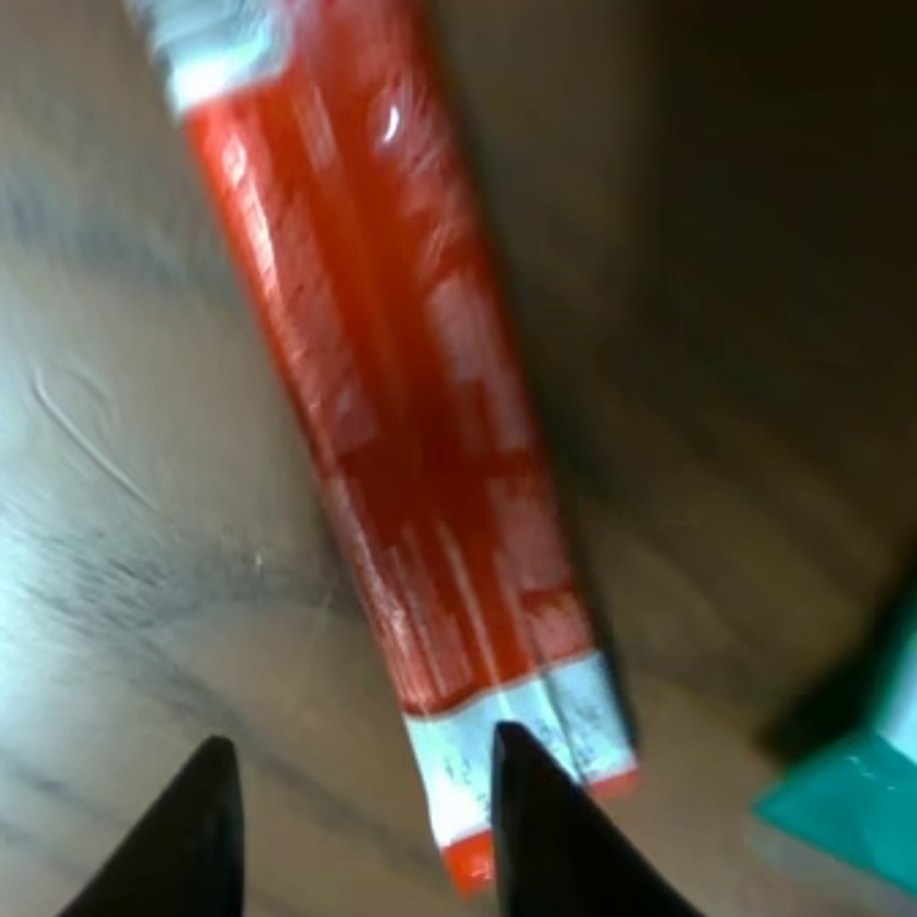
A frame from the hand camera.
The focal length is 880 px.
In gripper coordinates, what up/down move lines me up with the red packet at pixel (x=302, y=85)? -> up 7.1 cm
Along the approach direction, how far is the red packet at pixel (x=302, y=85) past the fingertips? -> 4.0 cm
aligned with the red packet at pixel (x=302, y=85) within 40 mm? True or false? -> false
